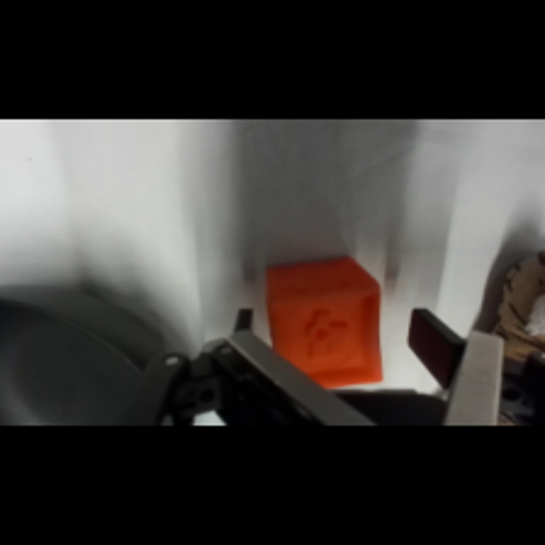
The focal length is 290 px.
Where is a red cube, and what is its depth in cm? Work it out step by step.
Position in the image: (327, 319)
Opposite edges: (271, 325), (378, 321)
Size in the image = sqrt((378 - 271)^2 + (325 - 321)^2) = 107 px
True size ≈ 5.4 cm
Distance = focal length * true size / size in the image = 290 * 5.4 / 107 = 14.6 cm
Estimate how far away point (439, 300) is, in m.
0.20
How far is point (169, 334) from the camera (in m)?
0.20
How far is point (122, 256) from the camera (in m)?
0.18
